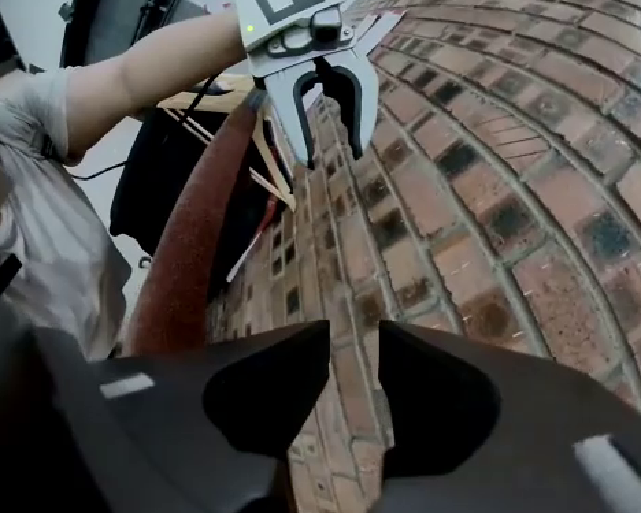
What's the camera depth reading for point 478,281, in cm? A rough figure will do. Return JSON.
Answer:
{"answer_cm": 16}
what is distance of point 401,103 to the camera
In cm, please. A rough figure will do. Return JSON.
Answer:
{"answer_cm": 28}
What's the distance between point 243,297 and point 321,188, in cm? A rough figure will do. Return JSON.
Answer:
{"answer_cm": 46}
Which has the larger distance to the camera, point 321,188 or point 258,253? Return JSON.
Answer:
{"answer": "point 258,253"}
Can you tell if point 243,297 is more than 100 cm away from the camera? Return JSON.
Answer:
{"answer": false}
What depth would a depth sensor at the camera report for point 310,319, in cm? A rough figure will do. Return JSON.
Answer:
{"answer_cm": 36}
At what distance from the camera does point 404,312 appear, in cm? A rough figure will do. Return JSON.
Answer:
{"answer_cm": 22}
how far away is point 258,253 from point 310,319
In cm, please. A rough figure will do. Return JSON.
Answer:
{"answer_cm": 37}
